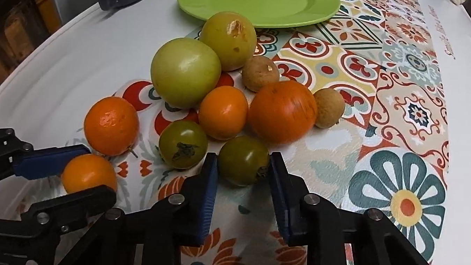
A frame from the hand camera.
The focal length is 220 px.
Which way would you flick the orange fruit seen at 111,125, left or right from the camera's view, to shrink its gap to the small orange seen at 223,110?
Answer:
right
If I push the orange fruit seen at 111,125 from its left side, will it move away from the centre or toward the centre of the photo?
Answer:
toward the centre
